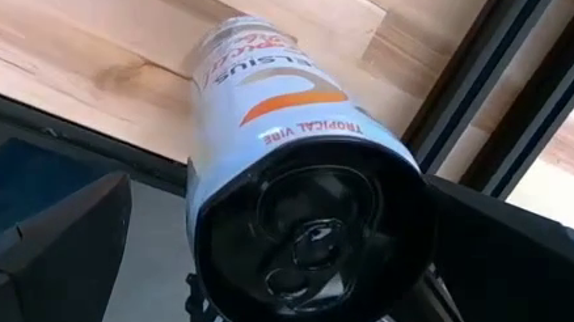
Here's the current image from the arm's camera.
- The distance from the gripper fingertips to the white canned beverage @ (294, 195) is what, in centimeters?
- It measures 1.3 centimeters.
